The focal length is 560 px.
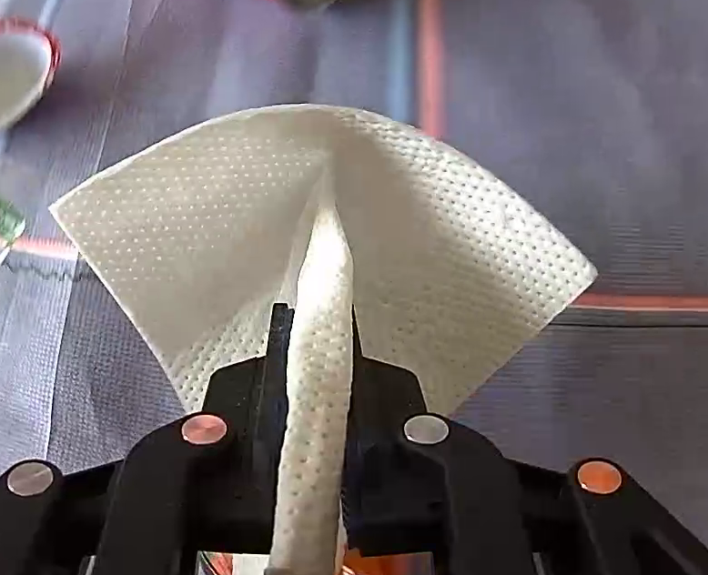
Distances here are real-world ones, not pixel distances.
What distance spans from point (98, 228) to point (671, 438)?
17.9 centimetres

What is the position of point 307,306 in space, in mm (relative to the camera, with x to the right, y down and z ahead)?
(-8, 3, 99)

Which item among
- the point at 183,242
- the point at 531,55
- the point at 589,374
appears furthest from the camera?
the point at 531,55

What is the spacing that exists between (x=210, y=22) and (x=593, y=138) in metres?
0.154

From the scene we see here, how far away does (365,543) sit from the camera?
0.069 m

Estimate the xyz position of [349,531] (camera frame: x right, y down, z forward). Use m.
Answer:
(0.000, 0.032, 0.068)

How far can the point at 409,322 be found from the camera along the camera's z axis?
12.7 centimetres

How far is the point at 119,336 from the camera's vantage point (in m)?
0.176

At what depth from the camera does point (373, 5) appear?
19.7cm

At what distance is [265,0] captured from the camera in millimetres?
200

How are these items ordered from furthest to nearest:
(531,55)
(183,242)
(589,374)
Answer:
(531,55) > (589,374) > (183,242)

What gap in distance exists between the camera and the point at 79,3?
206 millimetres

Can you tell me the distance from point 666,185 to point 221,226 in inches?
5.98

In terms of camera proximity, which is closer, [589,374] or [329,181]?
[329,181]

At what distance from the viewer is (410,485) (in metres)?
0.074

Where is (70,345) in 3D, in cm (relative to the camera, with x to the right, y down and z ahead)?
(-9.7, 2.3, 17.6)

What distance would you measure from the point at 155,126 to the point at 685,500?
22.9cm

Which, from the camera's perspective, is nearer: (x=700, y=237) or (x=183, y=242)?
(x=183, y=242)

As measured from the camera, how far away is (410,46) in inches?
7.55

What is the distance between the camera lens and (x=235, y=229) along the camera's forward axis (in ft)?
0.406

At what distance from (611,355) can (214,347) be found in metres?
0.121

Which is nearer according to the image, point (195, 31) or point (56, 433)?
point (56, 433)

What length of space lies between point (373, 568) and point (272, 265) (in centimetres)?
9.4
